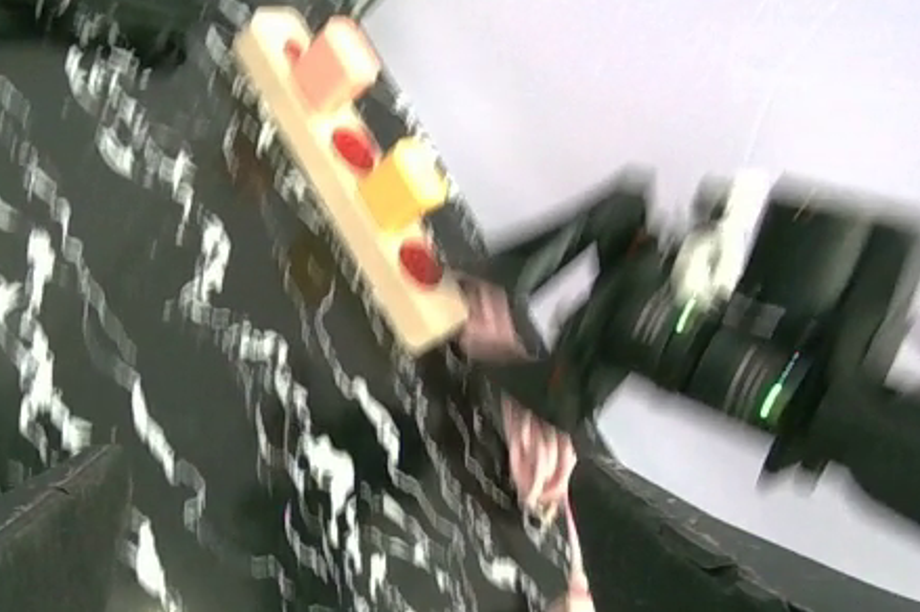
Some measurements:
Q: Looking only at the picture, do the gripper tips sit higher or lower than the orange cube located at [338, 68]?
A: Lower
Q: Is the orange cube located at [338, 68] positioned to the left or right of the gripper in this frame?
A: Left
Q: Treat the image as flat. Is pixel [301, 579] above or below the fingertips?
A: Below
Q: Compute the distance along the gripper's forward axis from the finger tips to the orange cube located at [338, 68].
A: Approx. 39.8 centimeters
